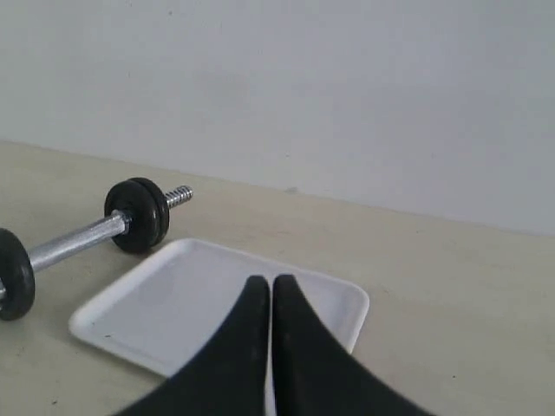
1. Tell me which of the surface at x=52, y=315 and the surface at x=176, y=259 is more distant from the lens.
The surface at x=176, y=259 is further.
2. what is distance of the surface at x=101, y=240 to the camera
Its depth is about 0.497 metres.
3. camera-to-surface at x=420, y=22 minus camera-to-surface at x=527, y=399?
Roughly 0.204 metres.
